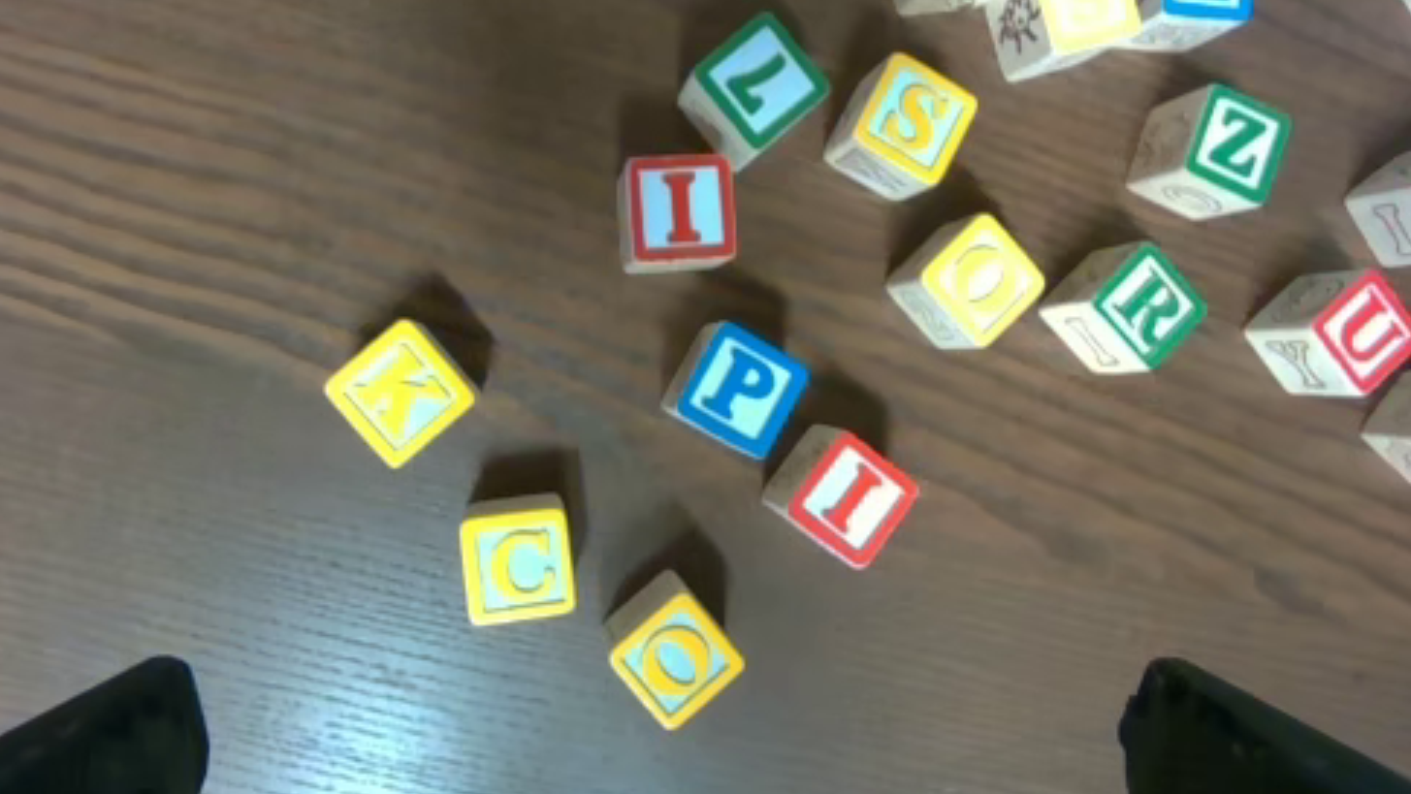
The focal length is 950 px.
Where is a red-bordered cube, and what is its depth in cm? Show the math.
Position in the image: (839, 492)
Endpoints: (810, 537), (872, 450)
Size in the image = sqrt((872 - 810)**2 + (537 - 450)**2) = 107 px
Real size ~ 3.1 cm
Distance = focal length * real size / size in the image = 950 * 3.1 / 107 = 27.5 cm
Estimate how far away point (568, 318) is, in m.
0.292
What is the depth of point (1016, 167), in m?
0.311
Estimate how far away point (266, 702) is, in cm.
28.2
